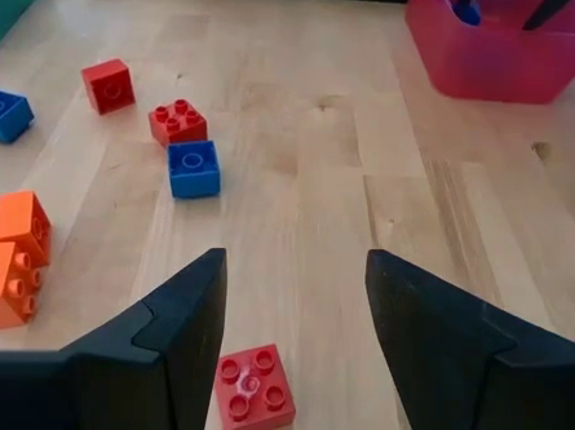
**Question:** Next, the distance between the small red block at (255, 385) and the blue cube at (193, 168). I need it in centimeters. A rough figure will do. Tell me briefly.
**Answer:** Roughly 14 cm.

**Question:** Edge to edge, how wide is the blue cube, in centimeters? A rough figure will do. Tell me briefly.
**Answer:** 3 cm or so.

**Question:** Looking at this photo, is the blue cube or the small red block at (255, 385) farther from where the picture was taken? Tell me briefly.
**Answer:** Farther: the blue cube

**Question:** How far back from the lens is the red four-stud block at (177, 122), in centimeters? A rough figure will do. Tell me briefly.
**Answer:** The depth is 30 cm.

